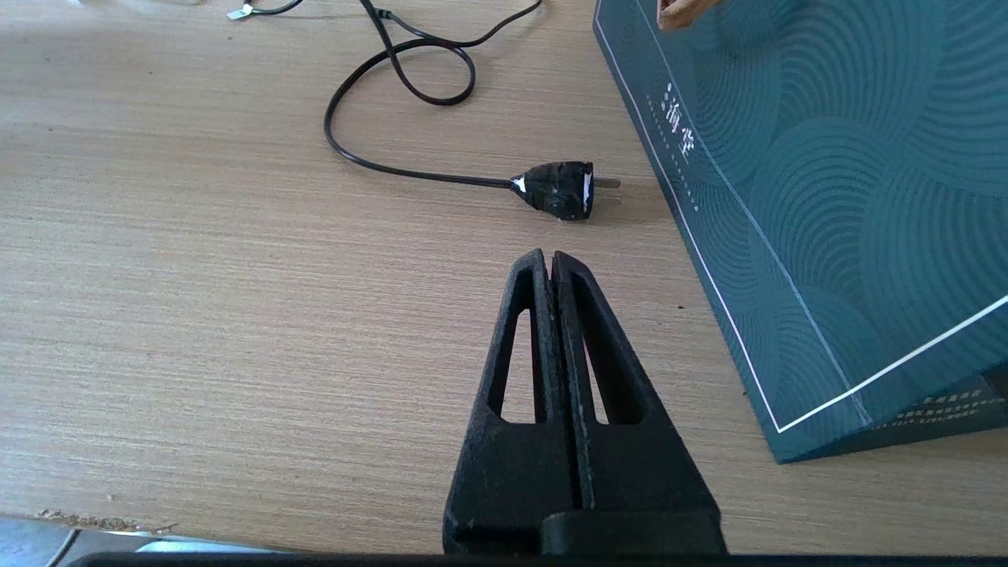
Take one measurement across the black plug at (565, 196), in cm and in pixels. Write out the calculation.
Actual span ~ 3.0 cm
Opposite edges: (565, 161), (565, 220)
Apparent span = 220 - 161 = 59 px
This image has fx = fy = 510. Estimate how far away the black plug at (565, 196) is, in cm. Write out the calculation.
Depth = focal length * actual span / apparent span = 510 * 3.0 / 59 = 25.9 cm
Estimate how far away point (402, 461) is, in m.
0.206
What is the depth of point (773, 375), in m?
0.197
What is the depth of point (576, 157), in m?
0.300
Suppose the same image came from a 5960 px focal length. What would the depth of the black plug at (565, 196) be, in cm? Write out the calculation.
Depth = focal length * actual span / apparent span = 5960 * 3.0 / 59 = 303.1 cm
